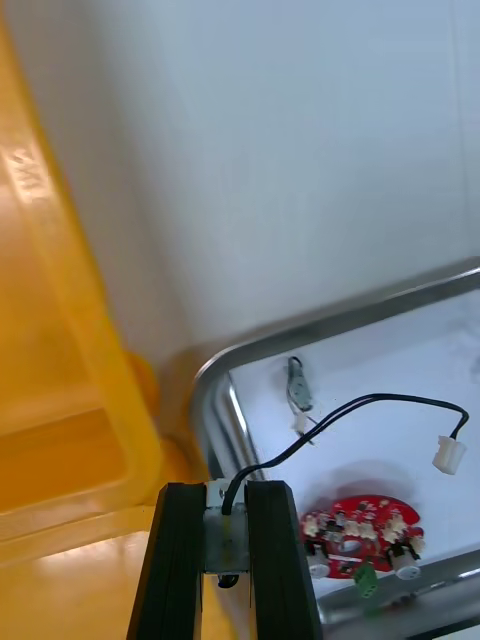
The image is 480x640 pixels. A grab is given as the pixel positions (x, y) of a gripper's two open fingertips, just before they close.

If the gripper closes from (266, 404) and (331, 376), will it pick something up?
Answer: Yes

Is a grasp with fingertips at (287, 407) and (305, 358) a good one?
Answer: No

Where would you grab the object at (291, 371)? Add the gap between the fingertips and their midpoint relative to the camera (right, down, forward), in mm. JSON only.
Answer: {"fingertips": [[269, 390], [323, 375]], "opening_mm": 34, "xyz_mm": [40, 44, 238]}

